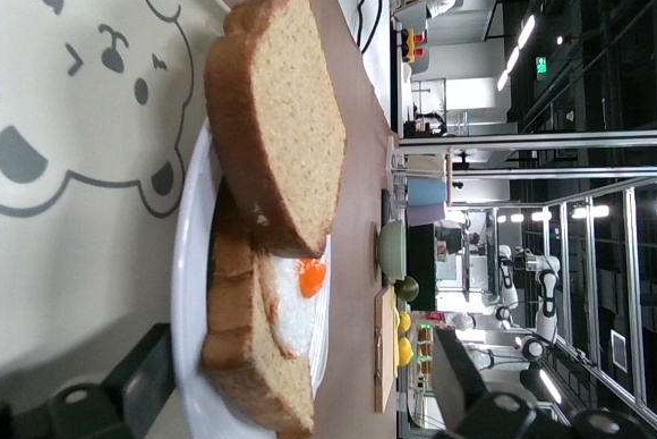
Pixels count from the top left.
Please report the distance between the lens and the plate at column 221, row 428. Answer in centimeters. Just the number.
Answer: 17.0
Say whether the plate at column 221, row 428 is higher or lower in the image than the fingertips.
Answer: lower
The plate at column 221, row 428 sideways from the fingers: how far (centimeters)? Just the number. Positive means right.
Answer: -3.3
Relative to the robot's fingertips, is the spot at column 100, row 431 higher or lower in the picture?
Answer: lower
